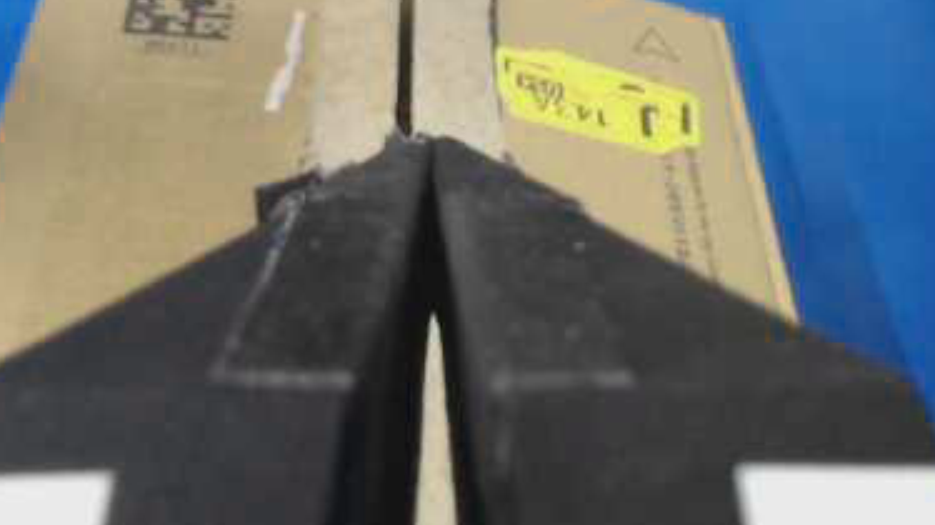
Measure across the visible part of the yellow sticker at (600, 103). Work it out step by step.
Real span ~ 6.2 cm
Edges: (497, 72), (703, 134)
Span in the image = sqrt((703 - 497)**2 + (134 - 72)**2) = 215 px
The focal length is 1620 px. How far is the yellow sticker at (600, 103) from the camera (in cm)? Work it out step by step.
Depth = focal length * real span / span in the image = 1620 * 6.2 / 215 = 46.7 cm
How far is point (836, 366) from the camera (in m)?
0.10
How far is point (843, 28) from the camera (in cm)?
71.9
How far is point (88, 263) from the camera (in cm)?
38.3
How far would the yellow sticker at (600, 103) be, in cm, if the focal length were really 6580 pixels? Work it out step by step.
Depth = focal length * real span / span in the image = 6580 * 6.2 / 215 = 189.7 cm
